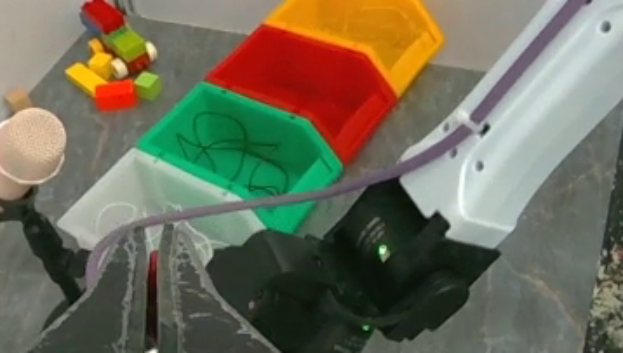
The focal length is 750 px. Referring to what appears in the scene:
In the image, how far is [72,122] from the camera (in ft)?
3.05

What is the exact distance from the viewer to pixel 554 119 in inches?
16.73

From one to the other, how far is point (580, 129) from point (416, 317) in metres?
0.14

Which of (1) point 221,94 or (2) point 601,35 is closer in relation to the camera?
(2) point 601,35

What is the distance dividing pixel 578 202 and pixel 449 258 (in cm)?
39.7

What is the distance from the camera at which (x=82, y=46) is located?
1044 mm

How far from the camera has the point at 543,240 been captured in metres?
0.78

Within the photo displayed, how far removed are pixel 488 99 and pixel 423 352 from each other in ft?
1.07

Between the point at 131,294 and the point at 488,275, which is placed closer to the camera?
the point at 131,294

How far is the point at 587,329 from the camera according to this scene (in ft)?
2.33

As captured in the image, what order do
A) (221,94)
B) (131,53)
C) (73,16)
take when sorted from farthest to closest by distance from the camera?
(73,16) → (131,53) → (221,94)

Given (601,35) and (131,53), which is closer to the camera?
(601,35)

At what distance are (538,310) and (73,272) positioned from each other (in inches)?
16.31

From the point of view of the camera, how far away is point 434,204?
0.45m

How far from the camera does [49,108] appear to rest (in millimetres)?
949

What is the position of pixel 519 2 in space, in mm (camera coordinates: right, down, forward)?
(234, -203, 926)

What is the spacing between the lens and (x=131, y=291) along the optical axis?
4.11 inches

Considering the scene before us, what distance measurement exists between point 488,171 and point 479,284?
329mm

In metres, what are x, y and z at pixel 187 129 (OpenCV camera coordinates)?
(-0.141, -0.053, 0.831)

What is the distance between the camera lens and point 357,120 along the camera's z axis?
33.03 inches

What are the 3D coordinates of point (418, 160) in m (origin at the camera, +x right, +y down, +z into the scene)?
(0.059, -0.010, 0.456)

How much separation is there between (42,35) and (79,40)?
0.255 ft

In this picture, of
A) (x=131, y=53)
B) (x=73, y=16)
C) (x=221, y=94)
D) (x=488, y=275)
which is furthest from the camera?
(x=73, y=16)
